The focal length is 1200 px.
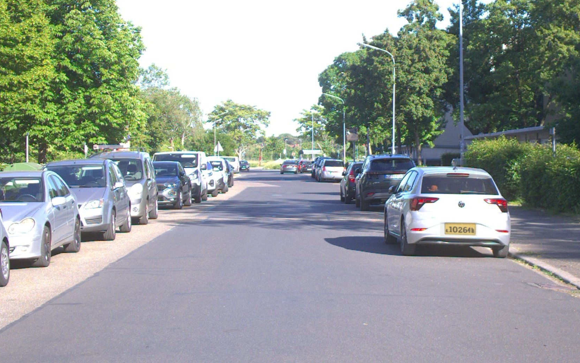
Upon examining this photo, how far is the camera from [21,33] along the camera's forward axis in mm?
39832

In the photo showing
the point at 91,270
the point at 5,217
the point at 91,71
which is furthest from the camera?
the point at 91,71

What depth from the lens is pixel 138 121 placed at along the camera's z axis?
49.0 m

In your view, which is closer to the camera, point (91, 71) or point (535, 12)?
point (91, 71)

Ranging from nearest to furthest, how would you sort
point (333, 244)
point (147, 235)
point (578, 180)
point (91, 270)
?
1. point (91, 270)
2. point (333, 244)
3. point (147, 235)
4. point (578, 180)

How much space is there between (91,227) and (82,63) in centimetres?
2676

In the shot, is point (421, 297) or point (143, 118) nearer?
point (421, 297)

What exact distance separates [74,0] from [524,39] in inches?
1550

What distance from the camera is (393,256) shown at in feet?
62.4

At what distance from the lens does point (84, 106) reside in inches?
1917

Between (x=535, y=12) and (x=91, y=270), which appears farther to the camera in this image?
(x=535, y=12)

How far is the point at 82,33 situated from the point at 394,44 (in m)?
33.6

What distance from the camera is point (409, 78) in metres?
78.2

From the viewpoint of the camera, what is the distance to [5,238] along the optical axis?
14.5 metres

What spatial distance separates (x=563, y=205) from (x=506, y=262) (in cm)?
1313

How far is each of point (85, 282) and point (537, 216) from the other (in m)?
16.4

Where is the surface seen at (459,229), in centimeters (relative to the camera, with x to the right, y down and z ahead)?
(265, 75, 1873)

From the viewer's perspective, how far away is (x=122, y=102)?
48.0 metres

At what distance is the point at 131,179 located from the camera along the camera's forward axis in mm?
25498

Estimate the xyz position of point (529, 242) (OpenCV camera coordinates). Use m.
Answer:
(4.24, 1.07, 21.13)

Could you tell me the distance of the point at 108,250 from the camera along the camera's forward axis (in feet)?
67.4

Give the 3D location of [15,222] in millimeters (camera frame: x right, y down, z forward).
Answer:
(-3921, 581, 17126)

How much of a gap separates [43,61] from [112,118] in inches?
314
